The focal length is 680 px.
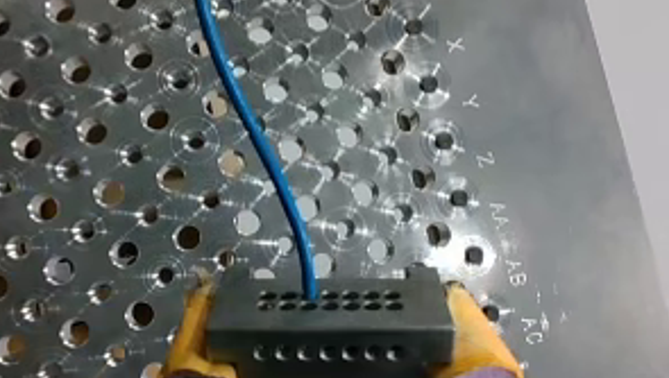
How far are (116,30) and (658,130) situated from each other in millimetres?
192

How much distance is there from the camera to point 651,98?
25.3cm

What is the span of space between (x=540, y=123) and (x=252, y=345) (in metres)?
0.167

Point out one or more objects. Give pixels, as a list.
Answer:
- blue cable [255,141]

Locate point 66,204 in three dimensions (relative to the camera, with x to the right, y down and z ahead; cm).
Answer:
(-8.4, 0.5, 21.3)

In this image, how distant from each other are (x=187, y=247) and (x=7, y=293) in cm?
5.6

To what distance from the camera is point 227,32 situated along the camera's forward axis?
0.737 ft

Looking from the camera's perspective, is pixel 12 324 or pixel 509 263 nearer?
pixel 12 324

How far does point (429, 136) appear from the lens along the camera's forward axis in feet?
0.759

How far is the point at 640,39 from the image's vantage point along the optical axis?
0.252 m

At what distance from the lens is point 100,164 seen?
0.706 feet

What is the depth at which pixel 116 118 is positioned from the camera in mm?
217

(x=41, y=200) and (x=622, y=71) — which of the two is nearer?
(x=41, y=200)

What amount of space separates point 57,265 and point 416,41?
13.8 cm

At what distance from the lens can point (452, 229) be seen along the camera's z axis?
0.230 metres

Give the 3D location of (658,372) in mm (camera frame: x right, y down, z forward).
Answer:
(111, 63, 235)

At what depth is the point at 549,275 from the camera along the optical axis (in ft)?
0.764

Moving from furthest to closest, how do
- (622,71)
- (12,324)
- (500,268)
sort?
1. (622,71)
2. (500,268)
3. (12,324)
